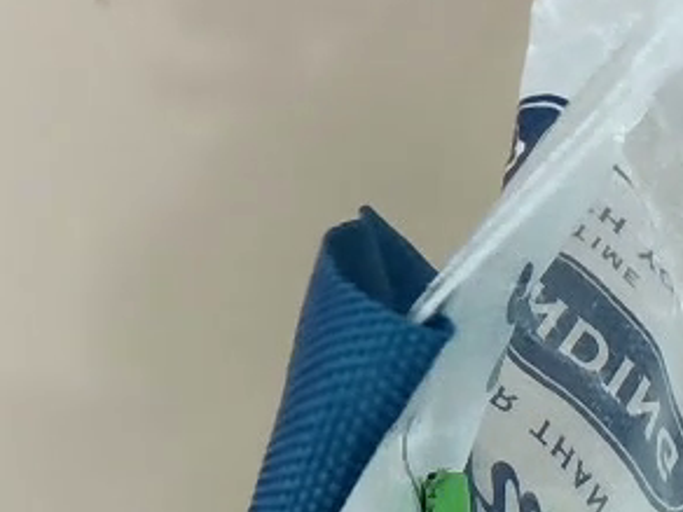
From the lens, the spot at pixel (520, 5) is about 324 millimetres away.
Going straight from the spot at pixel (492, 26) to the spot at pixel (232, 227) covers 137 millimetres.
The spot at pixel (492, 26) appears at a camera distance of 328 millimetres.
